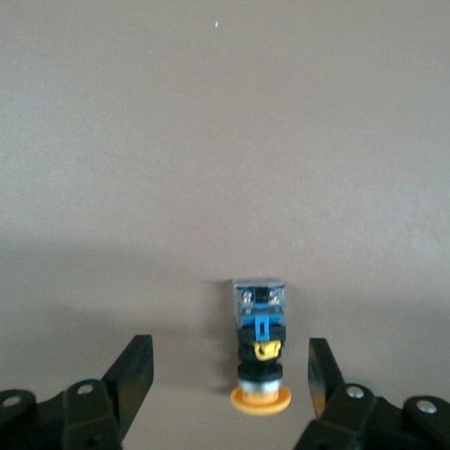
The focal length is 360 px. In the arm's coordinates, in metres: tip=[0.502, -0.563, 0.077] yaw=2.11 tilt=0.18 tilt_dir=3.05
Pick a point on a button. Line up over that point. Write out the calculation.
Button: pixel (261, 355)
Going straight down, the gripper lands at: (225, 327)
Error right in the picture ≈ 0.019 m
Error up in the picture ≈ -0.010 m
Picture right, in the arm's axes = (cos(yaw), sin(yaw)) = (cos(2.11), sin(2.11)) = (-0.513, 0.858)
Picture up, in the arm's axes = (-sin(yaw), cos(yaw)) = (-0.858, -0.513)
Move = error right * picture right + error up * picture up = 0.019 * (-0.513, 0.858) + (-0.010) * (-0.858, -0.513) = (-0.001, 0.021) m
New position = tip + move = (0.502, -0.563) + (-0.001, 0.021) = (0.501, -0.542) m
Length of the move = sqrt((-0.001)^2 + 0.021^2) = 0.021 m
Lined up to begin with (within 0.02 m)? 0.021 >= 0.02, so no
